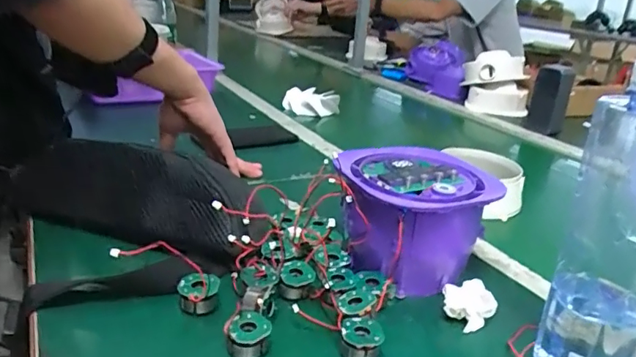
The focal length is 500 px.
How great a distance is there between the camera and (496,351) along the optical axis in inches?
15.60

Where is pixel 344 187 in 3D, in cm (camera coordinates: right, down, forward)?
(2.2, 0.8, 43.2)

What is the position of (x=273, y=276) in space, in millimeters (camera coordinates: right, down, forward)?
(-37, 82, 421)

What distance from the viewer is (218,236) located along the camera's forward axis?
0.462m

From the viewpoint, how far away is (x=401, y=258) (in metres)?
0.418

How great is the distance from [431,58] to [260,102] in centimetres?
49.0

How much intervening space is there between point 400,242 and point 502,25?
140.1cm

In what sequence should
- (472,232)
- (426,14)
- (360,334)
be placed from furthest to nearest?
1. (426,14)
2. (472,232)
3. (360,334)

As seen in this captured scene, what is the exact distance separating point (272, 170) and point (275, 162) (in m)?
0.014

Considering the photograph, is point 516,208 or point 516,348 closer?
point 516,348

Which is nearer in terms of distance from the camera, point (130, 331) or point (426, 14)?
point (130, 331)

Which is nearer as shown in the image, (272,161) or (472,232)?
(472,232)

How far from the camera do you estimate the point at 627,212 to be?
34.1 centimetres

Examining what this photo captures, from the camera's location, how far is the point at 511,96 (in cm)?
108.5

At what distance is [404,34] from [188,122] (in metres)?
1.186

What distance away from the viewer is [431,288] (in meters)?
0.446

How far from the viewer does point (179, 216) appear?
476mm

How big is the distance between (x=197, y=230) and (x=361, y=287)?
16.5 centimetres

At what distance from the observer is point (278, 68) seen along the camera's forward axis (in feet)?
6.289

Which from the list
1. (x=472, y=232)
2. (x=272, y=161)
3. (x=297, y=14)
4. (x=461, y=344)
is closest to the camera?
(x=461, y=344)

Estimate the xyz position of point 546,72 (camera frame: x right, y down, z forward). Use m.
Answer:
(0.420, -0.196, 0.916)

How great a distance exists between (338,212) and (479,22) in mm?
1258

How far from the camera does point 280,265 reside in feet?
1.418
